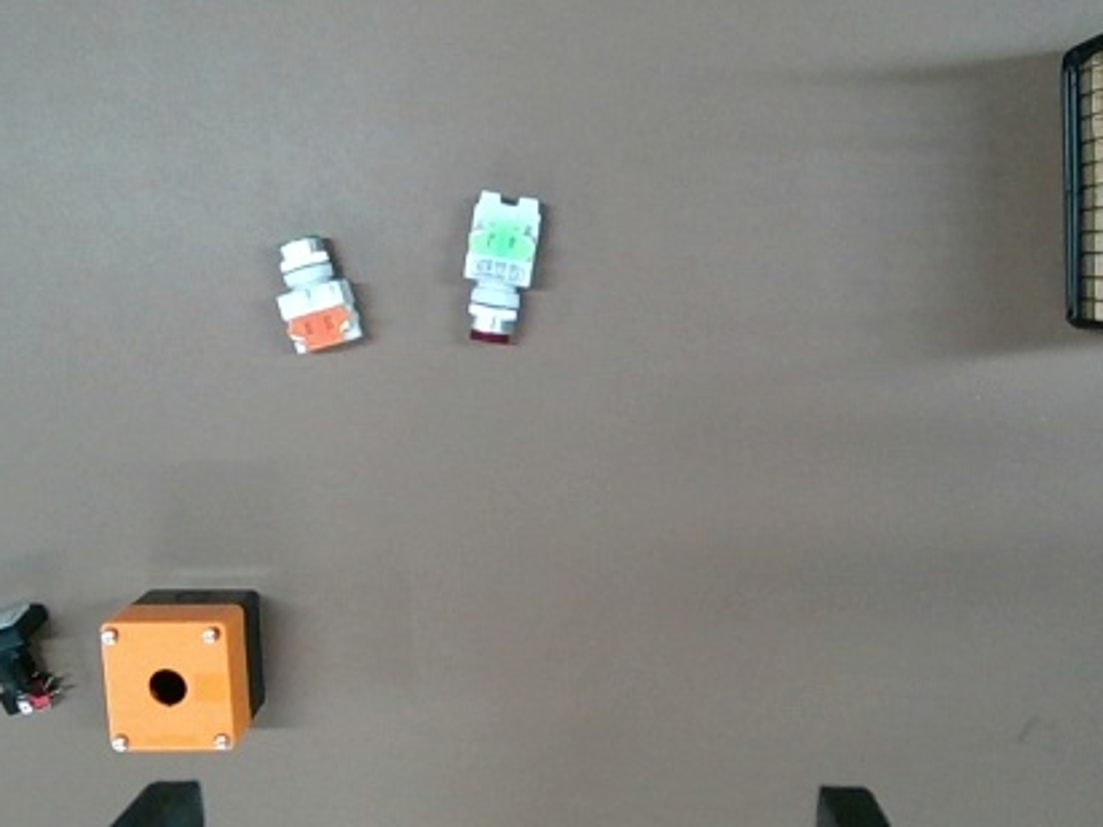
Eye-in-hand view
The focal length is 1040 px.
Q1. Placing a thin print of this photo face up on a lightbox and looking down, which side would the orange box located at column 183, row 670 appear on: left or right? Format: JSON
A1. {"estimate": "left"}

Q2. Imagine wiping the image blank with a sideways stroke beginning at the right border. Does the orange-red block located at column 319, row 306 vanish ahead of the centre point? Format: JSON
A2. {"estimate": "no"}

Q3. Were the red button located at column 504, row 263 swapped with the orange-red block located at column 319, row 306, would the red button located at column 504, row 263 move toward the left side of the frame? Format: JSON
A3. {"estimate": "yes"}

